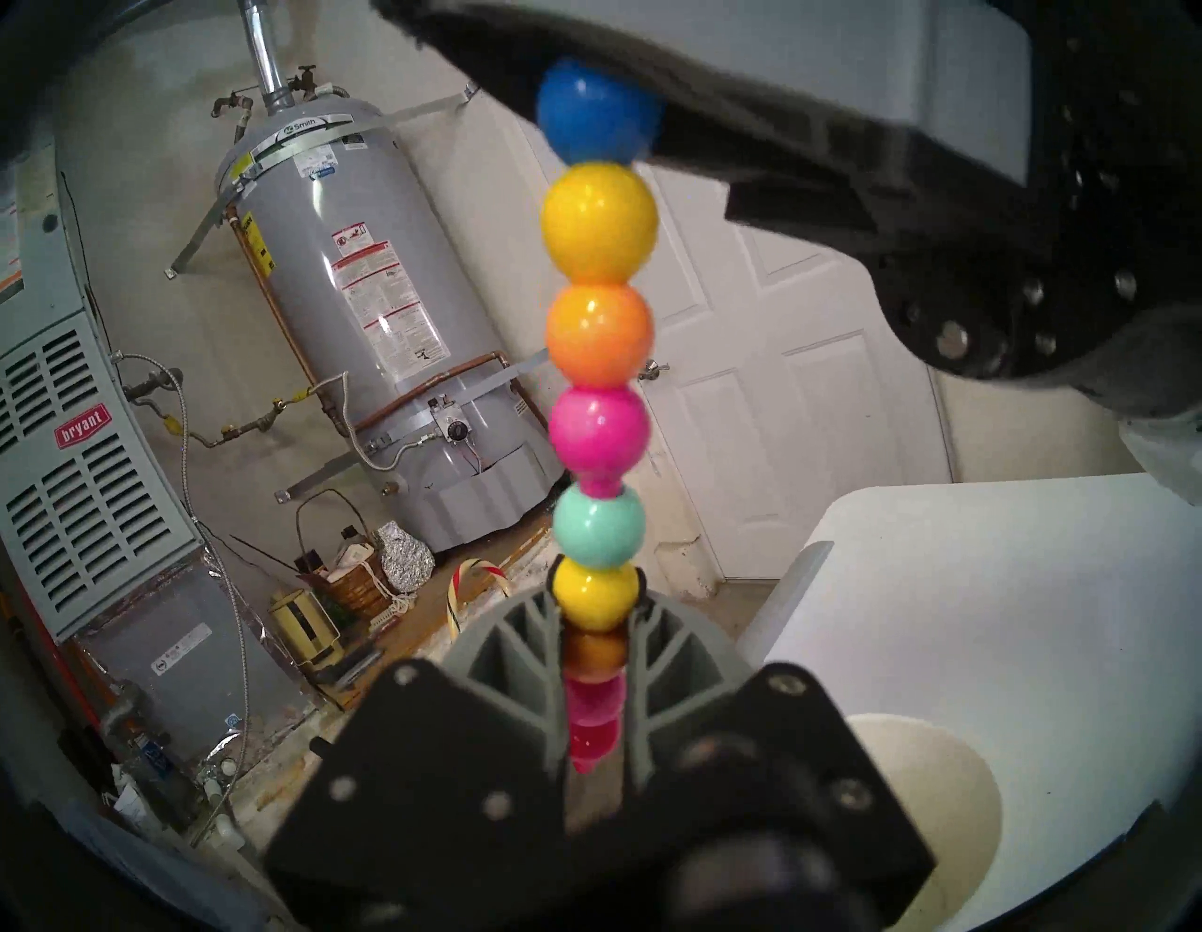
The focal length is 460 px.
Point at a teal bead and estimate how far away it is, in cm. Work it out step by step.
Location: (598, 532)
Edges: (553, 525), (645, 527)
Apparent size = √((645 − 553)² + (527 − 525)²) = 92 px
Physical size ≈ 2.1 cm
Depth = focal length × physical size / apparent size = 460 × 2.1 / 92 = 10.5 cm
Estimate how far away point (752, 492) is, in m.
1.451
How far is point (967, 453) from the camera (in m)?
1.015
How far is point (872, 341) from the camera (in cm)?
104.7
